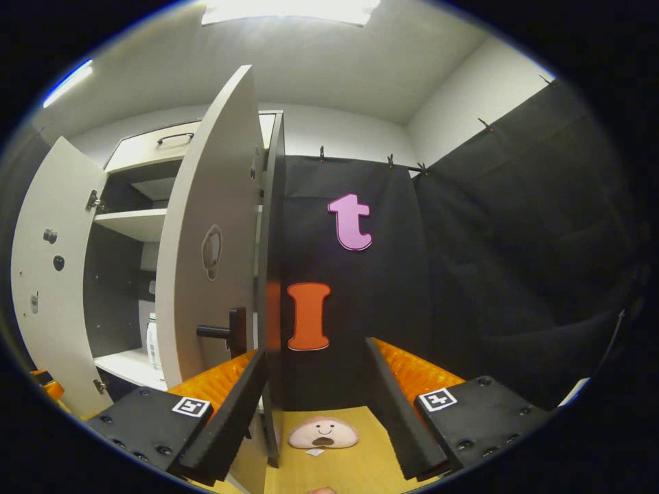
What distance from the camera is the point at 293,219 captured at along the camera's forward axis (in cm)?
93.0

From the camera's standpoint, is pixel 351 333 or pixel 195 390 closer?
pixel 195 390

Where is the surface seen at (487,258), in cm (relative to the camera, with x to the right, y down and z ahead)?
(61.2, 4.4, 68.7)

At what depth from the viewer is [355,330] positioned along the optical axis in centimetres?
85.1

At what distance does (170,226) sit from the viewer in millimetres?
117

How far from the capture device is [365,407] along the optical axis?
0.750 meters

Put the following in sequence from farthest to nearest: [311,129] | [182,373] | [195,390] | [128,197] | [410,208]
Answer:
[311,129]
[410,208]
[128,197]
[182,373]
[195,390]

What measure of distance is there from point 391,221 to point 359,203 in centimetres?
17.8

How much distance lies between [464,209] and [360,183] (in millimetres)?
518

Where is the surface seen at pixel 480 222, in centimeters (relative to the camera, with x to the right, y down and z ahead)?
(60.9, -11.3, 72.7)

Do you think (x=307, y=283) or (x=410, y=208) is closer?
(x=307, y=283)

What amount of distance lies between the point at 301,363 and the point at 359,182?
38.89 inches

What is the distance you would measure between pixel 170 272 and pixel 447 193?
1.095 metres

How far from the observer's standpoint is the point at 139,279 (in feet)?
1.965

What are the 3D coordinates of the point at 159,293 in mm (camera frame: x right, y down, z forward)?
(-106, 33, 105)

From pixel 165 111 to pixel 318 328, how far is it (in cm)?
272.2

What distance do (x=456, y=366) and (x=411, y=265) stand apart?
1.817 ft

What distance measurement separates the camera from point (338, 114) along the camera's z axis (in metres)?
1.851

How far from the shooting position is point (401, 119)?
76.50 inches

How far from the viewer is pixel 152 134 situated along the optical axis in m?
0.410

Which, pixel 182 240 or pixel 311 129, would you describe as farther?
pixel 311 129

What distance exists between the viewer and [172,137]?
1.363ft

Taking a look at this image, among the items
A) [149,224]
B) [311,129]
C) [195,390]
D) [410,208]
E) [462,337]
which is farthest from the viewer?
[311,129]
